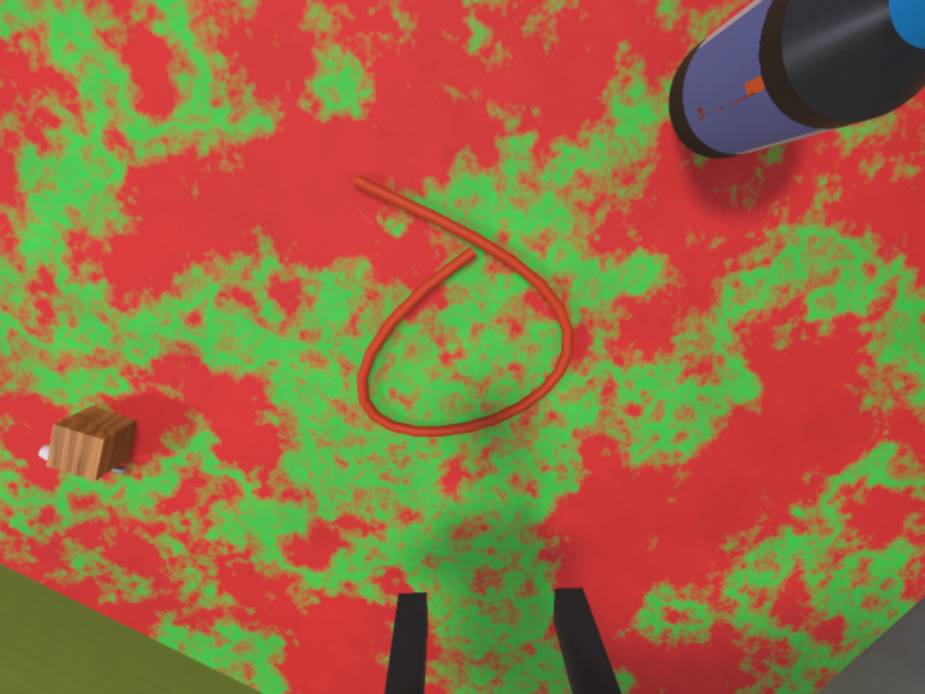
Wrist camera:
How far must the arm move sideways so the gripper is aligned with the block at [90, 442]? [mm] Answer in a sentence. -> The off-center distance of the block at [90, 442] from the gripper centerline is 203 mm left.
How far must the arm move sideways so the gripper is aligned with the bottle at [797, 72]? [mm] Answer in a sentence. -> The off-center distance of the bottle at [797, 72] from the gripper centerline is 104 mm right.
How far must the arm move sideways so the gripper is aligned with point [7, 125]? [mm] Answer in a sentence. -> The off-center distance of point [7, 125] from the gripper centerline is 232 mm left.
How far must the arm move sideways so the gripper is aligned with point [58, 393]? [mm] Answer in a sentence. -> The off-center distance of point [58, 393] from the gripper centerline is 237 mm left.
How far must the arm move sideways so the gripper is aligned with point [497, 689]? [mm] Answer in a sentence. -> The off-center distance of point [497, 689] from the gripper centerline is 20 mm right.
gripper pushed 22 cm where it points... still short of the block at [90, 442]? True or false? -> False
